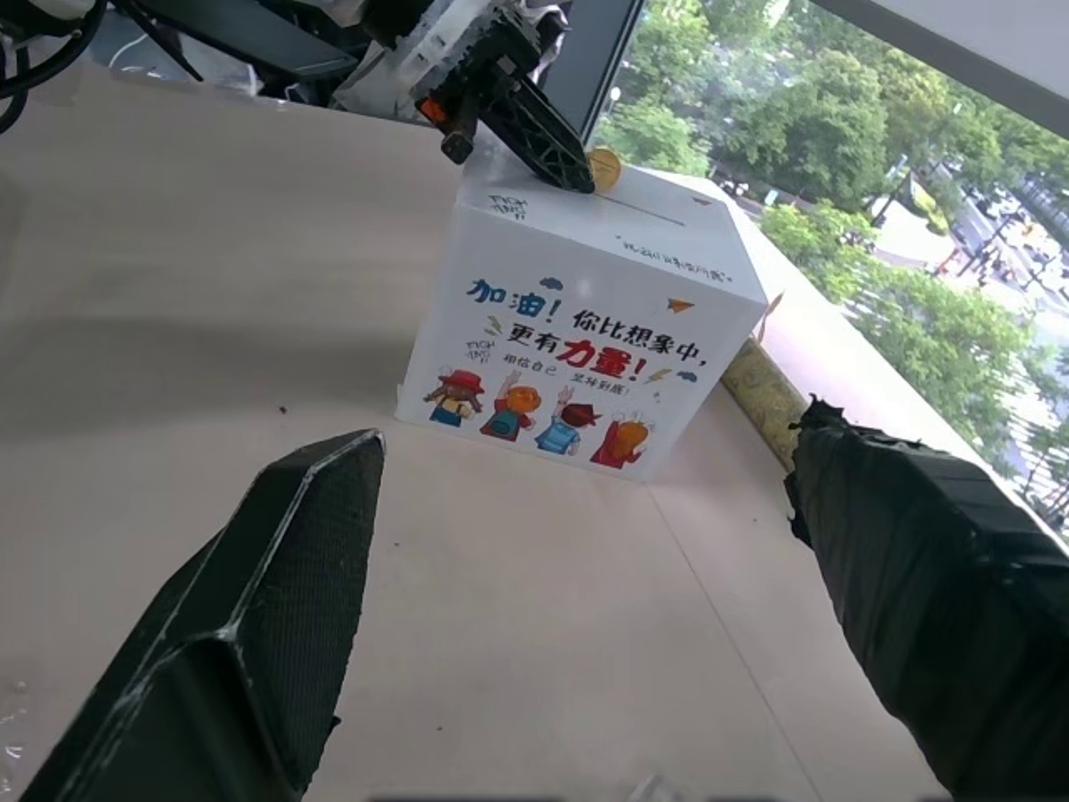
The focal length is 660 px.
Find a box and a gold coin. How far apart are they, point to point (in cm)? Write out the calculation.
Box: at (592, 316), depth ~ 34.1 cm
Gold coin: at (607, 166), depth ~ 37.5 cm
Gap across the image ~ 9.1 cm
Depth gap = 37.5 - 34.1 = 3.4 cm
Distance = sqrt(gap across the image**2 + depth gap**2) = sqrt(9.1**2 + 3.4**2) = 9.7 cm
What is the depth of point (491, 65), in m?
0.299
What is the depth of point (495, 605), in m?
0.326
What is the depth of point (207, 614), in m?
0.059
